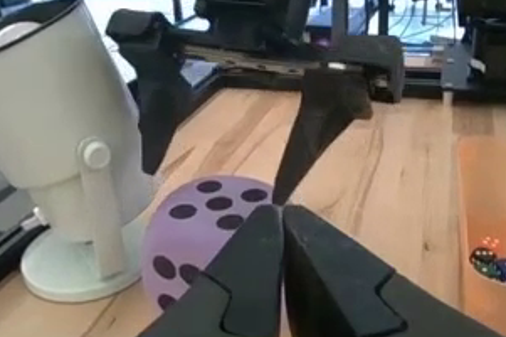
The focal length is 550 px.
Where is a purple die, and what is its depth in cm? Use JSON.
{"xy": [204, 209], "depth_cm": 33.5}
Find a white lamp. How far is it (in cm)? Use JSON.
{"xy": [27, 74], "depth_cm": 32.3}
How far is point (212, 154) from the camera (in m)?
0.597
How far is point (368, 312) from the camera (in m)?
0.064
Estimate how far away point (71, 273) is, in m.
0.400
